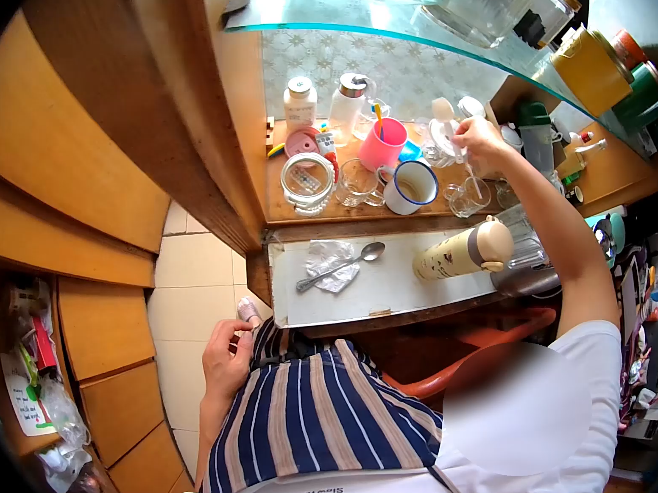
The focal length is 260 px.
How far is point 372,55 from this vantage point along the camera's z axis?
0.35m

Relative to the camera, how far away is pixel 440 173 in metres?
0.53

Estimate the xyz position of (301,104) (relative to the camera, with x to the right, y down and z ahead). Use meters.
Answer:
(-0.051, -0.249, 0.408)

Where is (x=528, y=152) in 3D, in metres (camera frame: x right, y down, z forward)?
(0.461, -0.215, 0.441)

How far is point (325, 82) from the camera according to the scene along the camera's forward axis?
0.41 m

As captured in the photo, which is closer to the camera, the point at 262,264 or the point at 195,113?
the point at 195,113

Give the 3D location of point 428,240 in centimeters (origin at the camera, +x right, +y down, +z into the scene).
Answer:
(20.3, -1.1, 50.2)

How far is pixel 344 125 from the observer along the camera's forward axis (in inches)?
17.85

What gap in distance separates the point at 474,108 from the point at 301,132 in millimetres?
369

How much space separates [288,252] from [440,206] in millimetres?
320

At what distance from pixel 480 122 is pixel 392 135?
16.3 centimetres

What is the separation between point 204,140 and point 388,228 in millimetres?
409

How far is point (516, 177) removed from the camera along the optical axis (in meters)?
0.28

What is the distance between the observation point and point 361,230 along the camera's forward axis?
494 millimetres

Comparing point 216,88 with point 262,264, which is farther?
point 262,264

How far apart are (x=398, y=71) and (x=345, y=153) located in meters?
0.20

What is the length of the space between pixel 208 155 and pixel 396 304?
417 millimetres

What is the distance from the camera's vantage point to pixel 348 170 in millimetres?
488

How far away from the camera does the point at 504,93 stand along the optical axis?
379mm

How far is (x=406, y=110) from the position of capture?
520 millimetres
